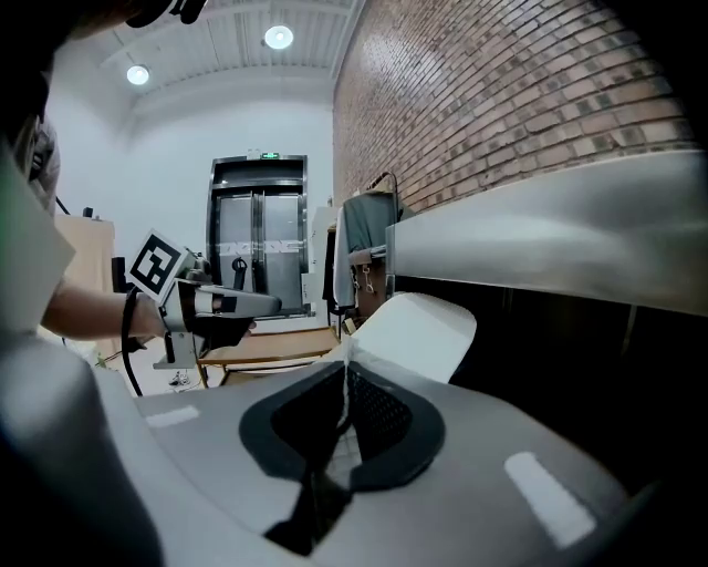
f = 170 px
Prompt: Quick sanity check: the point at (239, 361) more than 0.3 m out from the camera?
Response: yep

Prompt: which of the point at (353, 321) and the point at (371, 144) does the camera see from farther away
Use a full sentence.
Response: In terms of distance to the camera, between the point at (353, 321) and the point at (371, 144) the larger belongs to the point at (371, 144).

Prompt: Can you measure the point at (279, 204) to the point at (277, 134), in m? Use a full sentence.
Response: The point at (279, 204) and the point at (277, 134) sit about 1.52 m from each other.

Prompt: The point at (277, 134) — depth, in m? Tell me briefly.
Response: The point at (277, 134) is at a depth of 2.58 m.

